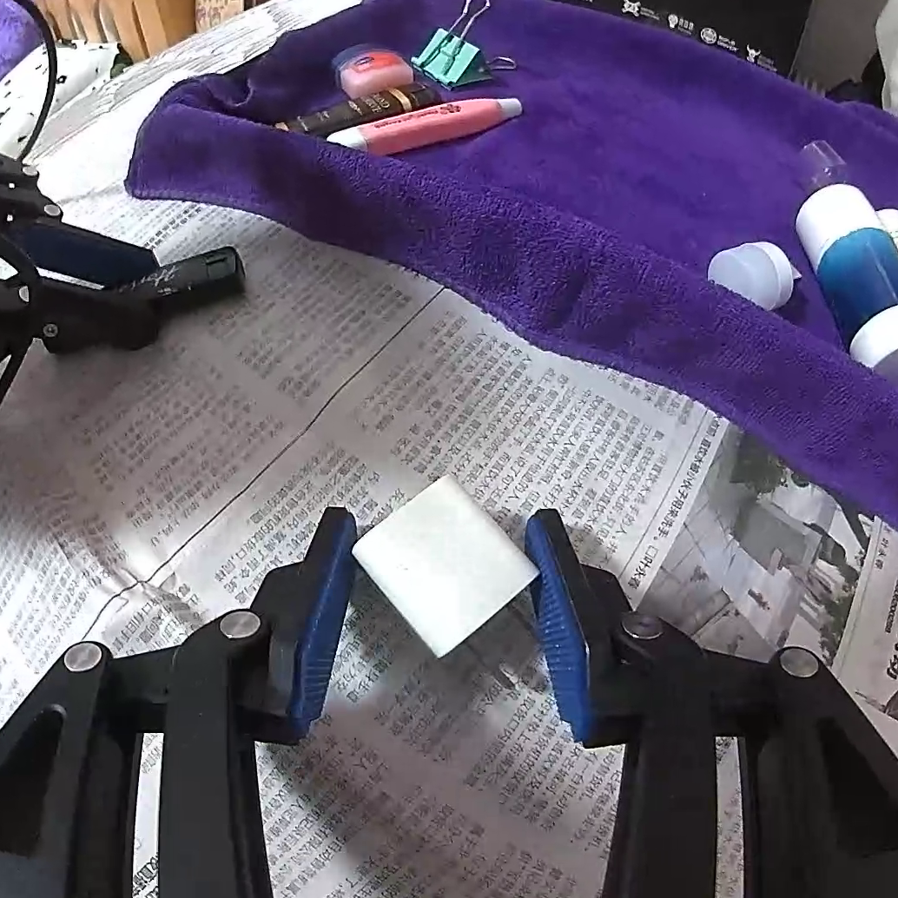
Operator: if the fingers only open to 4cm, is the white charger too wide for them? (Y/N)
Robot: N.
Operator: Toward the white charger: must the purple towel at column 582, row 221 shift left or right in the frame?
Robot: Left.
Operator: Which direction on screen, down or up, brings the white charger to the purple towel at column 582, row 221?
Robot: Up.
